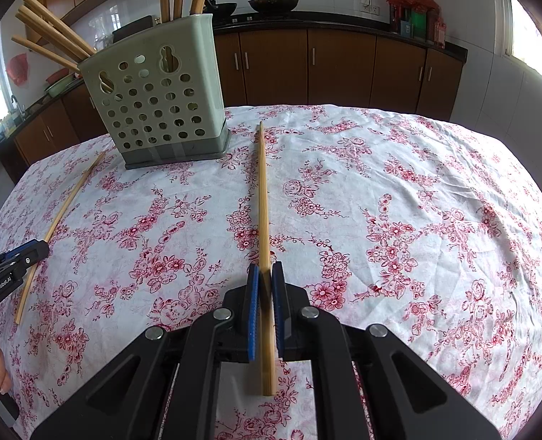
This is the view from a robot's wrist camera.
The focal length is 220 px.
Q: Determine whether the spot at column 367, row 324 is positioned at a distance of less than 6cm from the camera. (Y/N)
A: N.
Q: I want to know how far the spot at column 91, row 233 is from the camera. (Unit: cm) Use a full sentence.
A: The depth of the spot at column 91, row 233 is 15.8cm.
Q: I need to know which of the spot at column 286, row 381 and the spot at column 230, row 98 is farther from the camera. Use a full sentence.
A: Of the pair the spot at column 286, row 381 and the spot at column 230, row 98, the one farther out is the spot at column 230, row 98.
